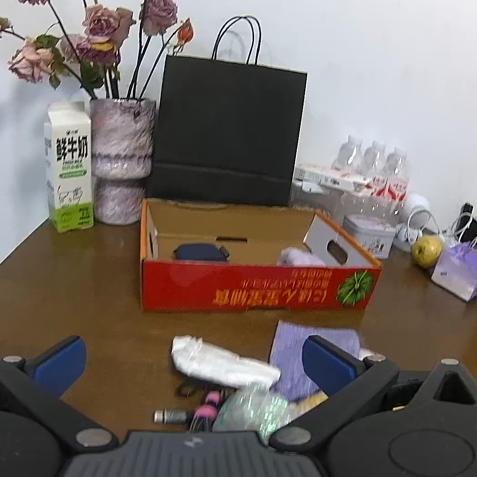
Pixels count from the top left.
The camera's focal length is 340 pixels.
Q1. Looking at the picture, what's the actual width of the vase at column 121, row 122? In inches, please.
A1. 4.2

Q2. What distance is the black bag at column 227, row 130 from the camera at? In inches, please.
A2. 22.3

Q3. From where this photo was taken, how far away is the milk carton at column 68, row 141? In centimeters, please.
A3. 53.1

